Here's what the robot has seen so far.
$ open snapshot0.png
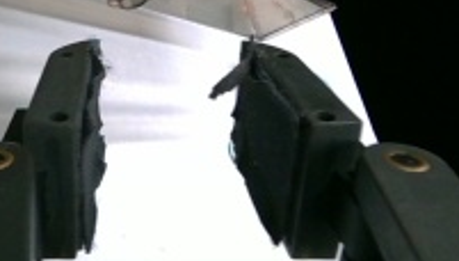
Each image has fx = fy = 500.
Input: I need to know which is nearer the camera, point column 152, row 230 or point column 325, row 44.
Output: point column 152, row 230
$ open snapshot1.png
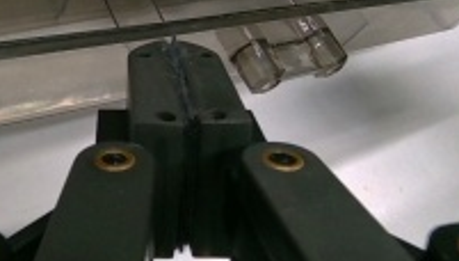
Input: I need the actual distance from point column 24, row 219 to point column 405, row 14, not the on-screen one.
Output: 134 mm
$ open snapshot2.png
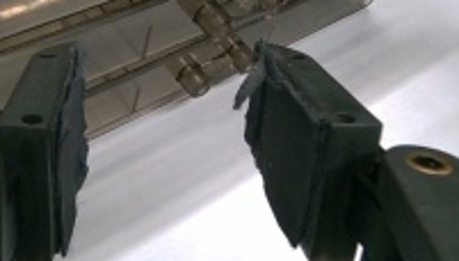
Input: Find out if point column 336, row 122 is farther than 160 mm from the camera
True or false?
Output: false
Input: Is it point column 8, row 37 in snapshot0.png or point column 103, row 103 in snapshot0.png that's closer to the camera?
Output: point column 8, row 37 in snapshot0.png
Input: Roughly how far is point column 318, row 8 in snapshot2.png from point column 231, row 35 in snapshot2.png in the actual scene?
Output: 58 mm
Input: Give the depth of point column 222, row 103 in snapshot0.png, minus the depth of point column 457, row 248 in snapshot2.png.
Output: 176 mm
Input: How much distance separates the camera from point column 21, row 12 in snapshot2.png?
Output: 111 mm
